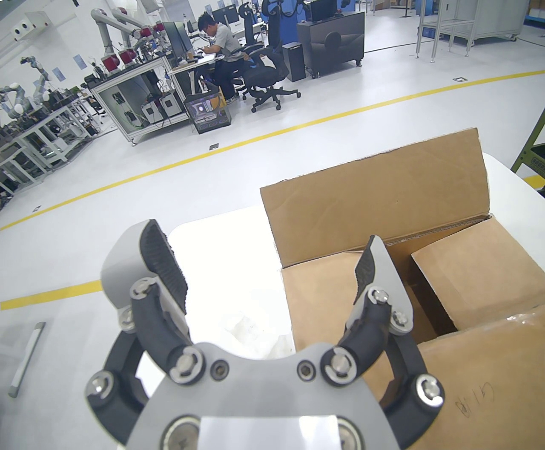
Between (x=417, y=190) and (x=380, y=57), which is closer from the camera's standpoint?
(x=417, y=190)

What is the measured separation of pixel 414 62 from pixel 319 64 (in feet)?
4.405

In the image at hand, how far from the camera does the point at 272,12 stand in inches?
81.85

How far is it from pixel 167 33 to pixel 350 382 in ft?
10.725

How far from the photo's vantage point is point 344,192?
28.6 cm

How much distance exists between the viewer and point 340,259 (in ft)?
0.941

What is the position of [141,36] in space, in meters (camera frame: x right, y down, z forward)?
(-1.647, -2.535, 2.495)

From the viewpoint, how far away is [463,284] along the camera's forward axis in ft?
0.817

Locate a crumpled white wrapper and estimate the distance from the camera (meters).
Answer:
(255, 331), 0.404 meters

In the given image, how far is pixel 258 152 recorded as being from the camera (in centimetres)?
202.1

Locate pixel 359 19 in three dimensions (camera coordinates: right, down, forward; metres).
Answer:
(1.312, -2.886, 2.597)

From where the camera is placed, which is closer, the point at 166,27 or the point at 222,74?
the point at 166,27

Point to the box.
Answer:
[386,237]

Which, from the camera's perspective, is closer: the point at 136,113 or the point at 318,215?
the point at 318,215

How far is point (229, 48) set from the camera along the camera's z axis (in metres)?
2.735

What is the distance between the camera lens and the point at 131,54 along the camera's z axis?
9.230ft

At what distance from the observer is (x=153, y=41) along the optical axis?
2.530 metres

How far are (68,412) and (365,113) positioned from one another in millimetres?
3152

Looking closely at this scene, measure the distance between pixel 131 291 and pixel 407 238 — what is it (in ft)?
1.099
